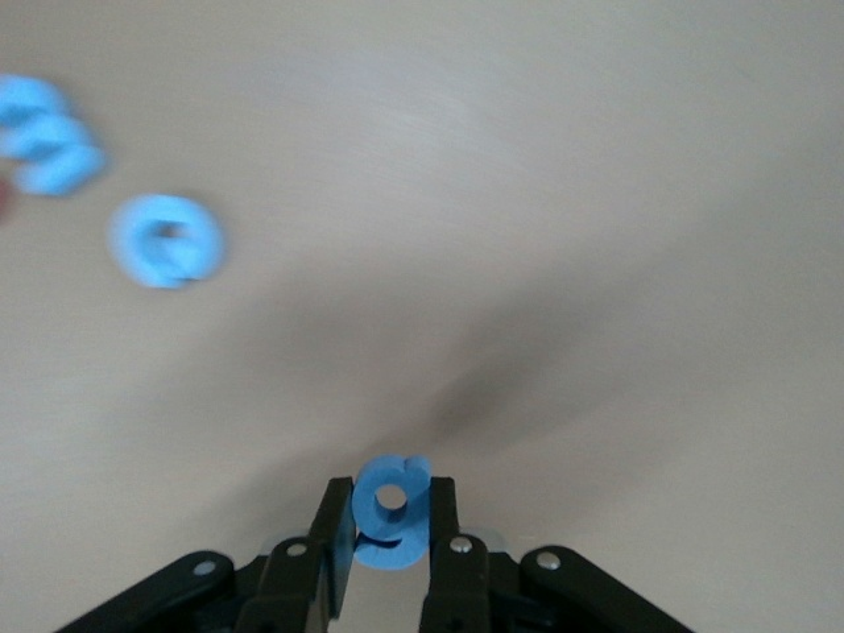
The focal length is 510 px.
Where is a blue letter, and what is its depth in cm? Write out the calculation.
Pixel: (389, 524)
Edge pixels: (389, 570), (391, 455)
Span in the image = √((391 − 389)² + (570 − 455)²) = 115 px
Real span ≈ 3.4 cm
Distance from the camera = focal length × real span / span in the image = 510 × 3.4 / 115 = 15.1 cm
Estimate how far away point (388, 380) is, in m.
0.190
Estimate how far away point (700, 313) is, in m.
0.189
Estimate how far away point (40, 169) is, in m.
0.174
